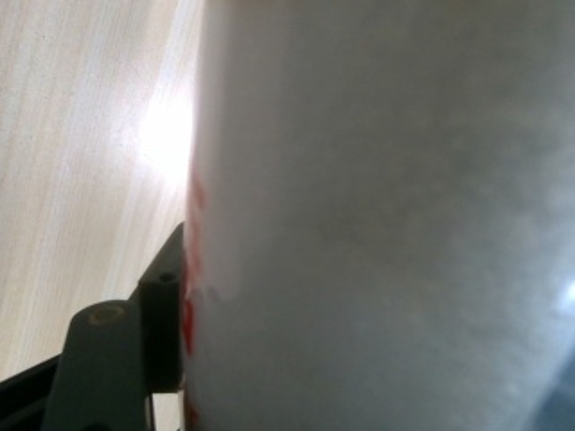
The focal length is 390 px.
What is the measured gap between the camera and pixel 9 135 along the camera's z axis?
0.143 m

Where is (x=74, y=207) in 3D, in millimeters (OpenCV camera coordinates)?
(-102, -4, 184)

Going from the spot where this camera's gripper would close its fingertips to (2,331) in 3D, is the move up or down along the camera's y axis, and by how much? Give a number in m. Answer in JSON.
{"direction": "down", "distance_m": 0.043}

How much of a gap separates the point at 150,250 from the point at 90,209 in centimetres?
7.2

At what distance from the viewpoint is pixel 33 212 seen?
16.2 centimetres

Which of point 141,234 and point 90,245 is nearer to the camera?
point 90,245

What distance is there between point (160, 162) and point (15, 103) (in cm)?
10.8

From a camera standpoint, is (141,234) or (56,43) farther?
(141,234)

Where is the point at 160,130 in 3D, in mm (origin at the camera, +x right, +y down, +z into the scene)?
(-78, -52, 237)

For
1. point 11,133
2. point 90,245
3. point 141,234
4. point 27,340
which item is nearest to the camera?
point 11,133

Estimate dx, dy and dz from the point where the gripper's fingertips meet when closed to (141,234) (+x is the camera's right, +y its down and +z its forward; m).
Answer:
(-0.099, 0.005, 0.133)

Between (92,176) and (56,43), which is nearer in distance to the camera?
(56,43)

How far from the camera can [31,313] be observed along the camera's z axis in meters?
0.175

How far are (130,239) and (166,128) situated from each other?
0.237ft

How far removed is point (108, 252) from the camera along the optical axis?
0.715 feet

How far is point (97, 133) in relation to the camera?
0.613 ft

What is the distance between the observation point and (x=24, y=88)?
0.144 m

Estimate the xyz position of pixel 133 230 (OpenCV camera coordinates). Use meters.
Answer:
(-0.094, 0.009, 0.237)

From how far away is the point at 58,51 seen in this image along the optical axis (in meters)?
0.154

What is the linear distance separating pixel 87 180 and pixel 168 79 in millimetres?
83

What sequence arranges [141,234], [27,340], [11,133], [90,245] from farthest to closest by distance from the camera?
[141,234]
[90,245]
[27,340]
[11,133]

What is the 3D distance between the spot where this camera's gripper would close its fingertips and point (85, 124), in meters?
0.129

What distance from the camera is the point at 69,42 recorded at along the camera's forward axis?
15.8 centimetres

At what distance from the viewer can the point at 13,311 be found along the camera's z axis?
165 millimetres

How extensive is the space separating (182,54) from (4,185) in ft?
0.445

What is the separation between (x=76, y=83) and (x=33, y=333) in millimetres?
116
